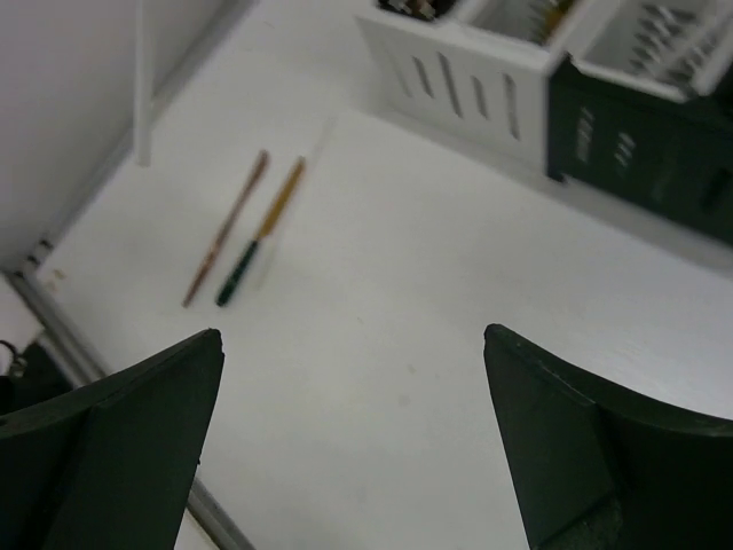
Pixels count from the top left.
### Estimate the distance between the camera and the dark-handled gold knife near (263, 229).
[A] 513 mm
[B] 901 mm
[A] 513 mm

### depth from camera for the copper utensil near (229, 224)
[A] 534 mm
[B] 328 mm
[A] 534 mm

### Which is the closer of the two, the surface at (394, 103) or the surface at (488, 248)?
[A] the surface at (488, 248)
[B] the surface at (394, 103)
[A] the surface at (488, 248)

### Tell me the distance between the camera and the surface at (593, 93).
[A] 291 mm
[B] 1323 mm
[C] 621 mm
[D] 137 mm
[A] 291 mm

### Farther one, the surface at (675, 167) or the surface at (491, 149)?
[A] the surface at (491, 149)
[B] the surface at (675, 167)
[A] the surface at (491, 149)

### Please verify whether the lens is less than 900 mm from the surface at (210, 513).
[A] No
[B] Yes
[B] Yes

